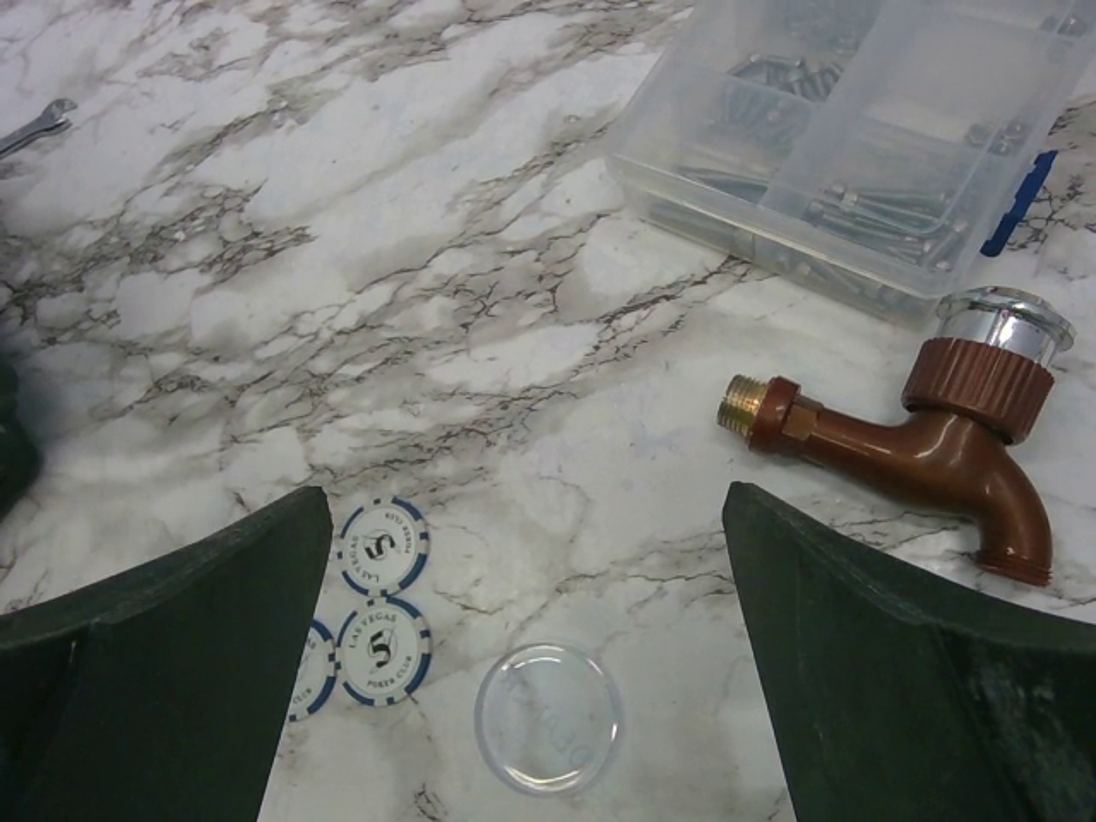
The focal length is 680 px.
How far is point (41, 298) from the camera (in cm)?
38.7
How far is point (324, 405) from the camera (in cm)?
30.5
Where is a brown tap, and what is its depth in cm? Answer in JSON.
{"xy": [980, 384], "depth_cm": 19.7}
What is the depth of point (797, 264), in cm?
24.8
